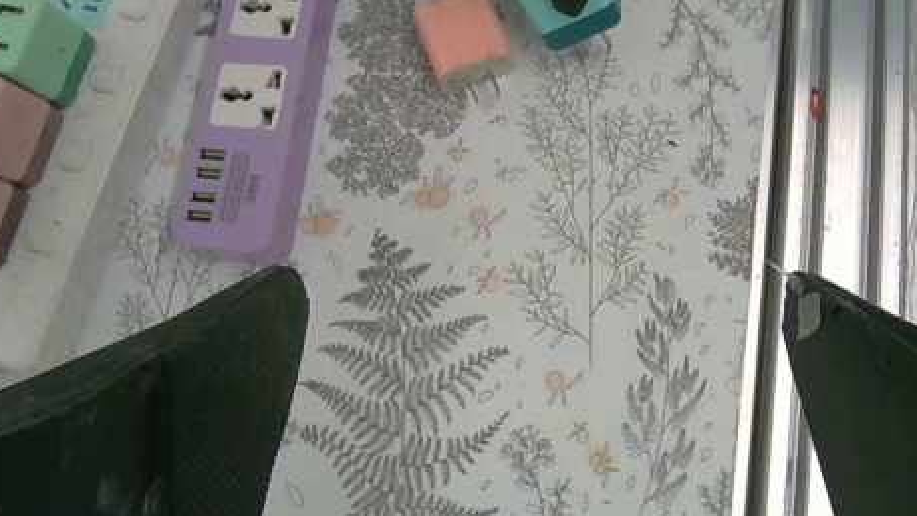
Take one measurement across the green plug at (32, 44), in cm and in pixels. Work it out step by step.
True size ~ 4.0 cm
Edges: (16, 82), (51, 4)
Apparent size = sqrt((51 - 16)**2 + (82 - 4)**2) = 85 px
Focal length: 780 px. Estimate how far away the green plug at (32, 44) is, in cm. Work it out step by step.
Depth = focal length * true size / apparent size = 780 * 4.0 / 85 = 36.7 cm
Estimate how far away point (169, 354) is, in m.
0.10
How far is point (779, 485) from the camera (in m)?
0.36
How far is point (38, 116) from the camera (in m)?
0.36
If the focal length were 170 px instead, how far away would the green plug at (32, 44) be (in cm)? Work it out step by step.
Depth = focal length * true size / apparent size = 170 * 4.0 / 85 = 8.0 cm
